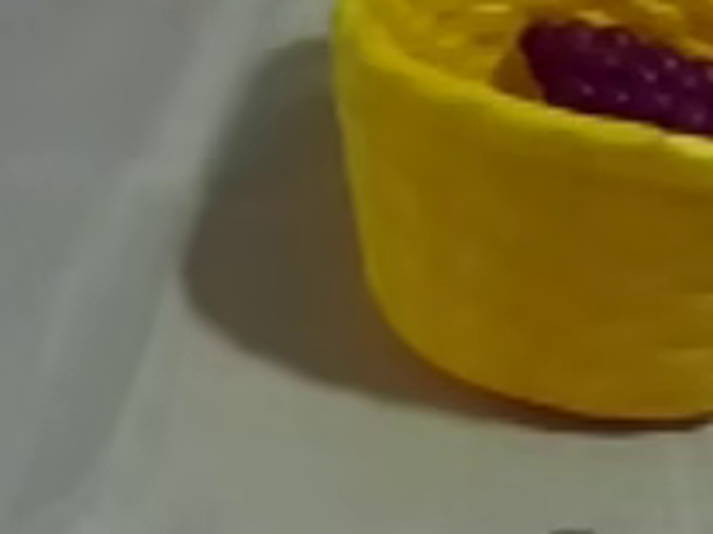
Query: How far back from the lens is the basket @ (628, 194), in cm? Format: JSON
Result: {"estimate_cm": 35.1}
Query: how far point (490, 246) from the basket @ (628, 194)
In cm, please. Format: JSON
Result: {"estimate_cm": 4.4}
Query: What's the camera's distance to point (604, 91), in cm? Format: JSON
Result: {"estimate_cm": 49.9}
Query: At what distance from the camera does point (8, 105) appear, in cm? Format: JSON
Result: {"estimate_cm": 55.5}
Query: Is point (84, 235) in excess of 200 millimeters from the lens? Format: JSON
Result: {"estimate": true}
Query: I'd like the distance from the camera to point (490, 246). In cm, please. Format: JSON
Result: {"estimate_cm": 37.5}
